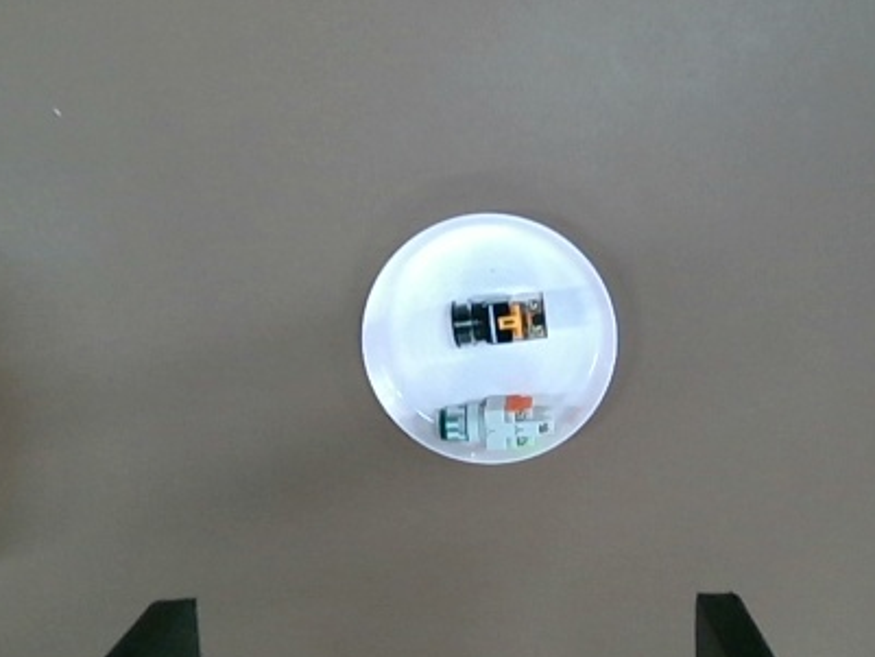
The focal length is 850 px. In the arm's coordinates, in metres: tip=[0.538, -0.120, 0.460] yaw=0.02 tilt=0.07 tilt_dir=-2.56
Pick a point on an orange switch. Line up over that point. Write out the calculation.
Orange switch: pixel (502, 319)
Spot straight below the gripper: (518, 289)
Gap right in the picture ≈ -0.009 m
Gap up in the picture ≈ -0.017 m
Picture right, in the arm's axes = (cos(yaw), sin(yaw)) = (cos(0.02), sin(0.02)) = (1.000, 0.020)
Picture up, in the arm's axes = (-sin(yaw), cos(yaw)) = (-0.020, 1.000)
Move = gap right × picture right + gap up × picture up = -0.009 × (1.000, 0.020) + (-0.017) × (-0.020, 1.000) = (-0.009, -0.017) m
Target = tip + move = (0.538, -0.120) + (-0.009, -0.017) = (0.529, -0.137) m
Distance to move = √((-0.009)² + (-0.017)²) = 0.019 m
Already lined up (within 0.02 m)? 0.019 < 0.02, so yes
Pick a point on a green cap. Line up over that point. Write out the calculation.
Green cap: pixel (498, 422)
Spot straight below the gripper: (518, 289)
Gap right in the picture ≈ -0.013 m
Gap up in the picture ≈ -0.091 m
Picture right, in the arm's axes = (cos(yaw), sin(yaw)) = (cos(0.02), sin(0.02)) = (1.000, 0.020)
Picture up, in the arm's axes = (-sin(yaw), cos(yaw)) = (-0.020, 1.000)
Move = gap right × picture right + gap up × picture up = -0.013 × (1.000, 0.020) + (-0.091) × (-0.020, 1.000) = (-0.011, -0.091) m
Target = tip + move = (0.538, -0.120) + (-0.011, -0.091) = (0.527, -0.211) m
Distance to move = √((-0.011)² + (-0.091)²) = 0.092 m
Already lined up (within 0.02 m)? 0.092 ≥ 0.02, so no
